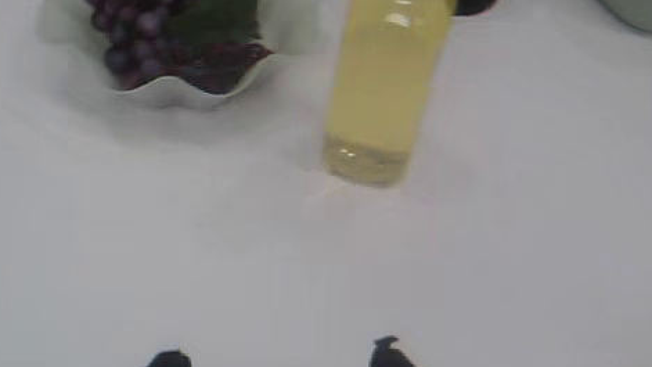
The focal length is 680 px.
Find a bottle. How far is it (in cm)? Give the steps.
Pixel: (386, 75)
Edges: (344, 33), (440, 53)
Size in pixels = √((440 - 344)² + (53 - 33)²) = 98 px
True size ≈ 5.4 cm
Distance = focal length × true size / size in pixels = 680 × 5.4 / 98 = 37.5 cm
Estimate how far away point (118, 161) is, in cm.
47.6
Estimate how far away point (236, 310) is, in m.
0.403
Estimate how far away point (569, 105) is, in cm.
51.8
